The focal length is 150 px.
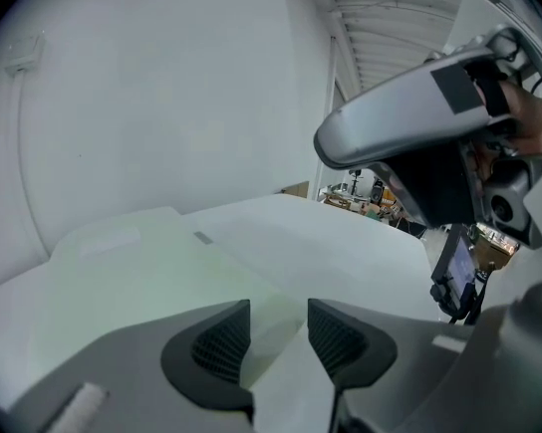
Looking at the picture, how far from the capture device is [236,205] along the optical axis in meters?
0.521

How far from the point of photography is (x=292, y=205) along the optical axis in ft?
1.840

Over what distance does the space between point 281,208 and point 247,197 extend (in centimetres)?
28.9

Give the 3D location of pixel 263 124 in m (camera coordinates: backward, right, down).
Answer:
(-0.699, -0.042, -0.462)

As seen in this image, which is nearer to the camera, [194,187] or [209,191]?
[194,187]

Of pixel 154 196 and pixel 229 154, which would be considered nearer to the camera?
pixel 154 196

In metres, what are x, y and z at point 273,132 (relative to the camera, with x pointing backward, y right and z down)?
(-0.783, 0.010, -0.466)

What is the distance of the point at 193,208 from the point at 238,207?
172 millimetres

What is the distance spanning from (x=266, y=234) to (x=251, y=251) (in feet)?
0.241

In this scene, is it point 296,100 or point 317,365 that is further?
point 296,100

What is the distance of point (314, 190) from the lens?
65.72 inches

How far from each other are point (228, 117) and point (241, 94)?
0.132 metres

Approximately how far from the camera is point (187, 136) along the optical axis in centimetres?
43.1

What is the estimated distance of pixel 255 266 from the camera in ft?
0.782

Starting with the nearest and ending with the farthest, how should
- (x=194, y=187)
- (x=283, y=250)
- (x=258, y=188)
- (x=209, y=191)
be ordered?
(x=283, y=250)
(x=194, y=187)
(x=209, y=191)
(x=258, y=188)

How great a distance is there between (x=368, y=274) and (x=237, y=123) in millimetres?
681

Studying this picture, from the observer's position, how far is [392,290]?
0.189 m

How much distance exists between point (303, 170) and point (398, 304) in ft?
4.046

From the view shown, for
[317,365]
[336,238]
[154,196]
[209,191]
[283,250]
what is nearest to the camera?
[317,365]

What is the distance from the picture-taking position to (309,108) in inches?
41.72

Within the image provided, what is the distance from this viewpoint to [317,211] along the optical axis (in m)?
0.521

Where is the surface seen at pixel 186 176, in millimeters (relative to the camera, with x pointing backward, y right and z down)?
(-469, -283, -136)

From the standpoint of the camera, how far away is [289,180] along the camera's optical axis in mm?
1091
